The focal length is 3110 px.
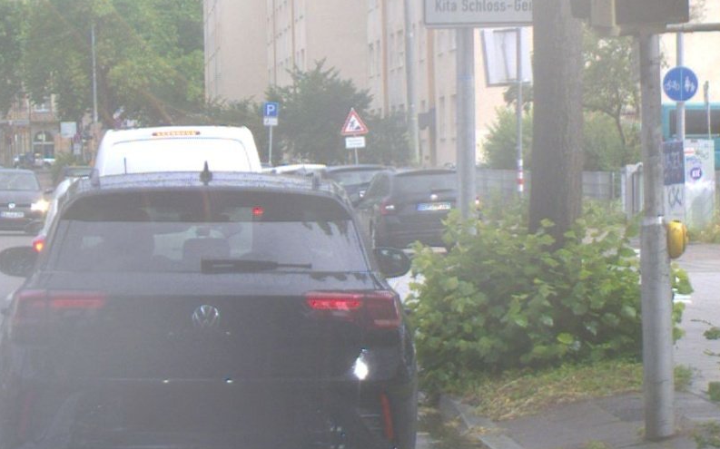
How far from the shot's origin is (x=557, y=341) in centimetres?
2020

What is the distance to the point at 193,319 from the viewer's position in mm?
12351

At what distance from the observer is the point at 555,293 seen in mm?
20515

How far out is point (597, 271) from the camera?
66.9ft

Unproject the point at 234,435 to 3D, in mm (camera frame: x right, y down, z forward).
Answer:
(-490, 825, 12233)

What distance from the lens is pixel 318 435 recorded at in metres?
12.4

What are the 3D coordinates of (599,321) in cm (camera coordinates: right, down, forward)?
(155, 63, 2035)

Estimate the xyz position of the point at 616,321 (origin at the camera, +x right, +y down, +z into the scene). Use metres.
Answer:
(1.67, 0.63, 20.38)

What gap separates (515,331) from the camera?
66.9 feet

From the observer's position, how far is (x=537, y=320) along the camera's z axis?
20.1 meters

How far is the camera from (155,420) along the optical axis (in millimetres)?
11931

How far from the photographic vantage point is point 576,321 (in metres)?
20.3
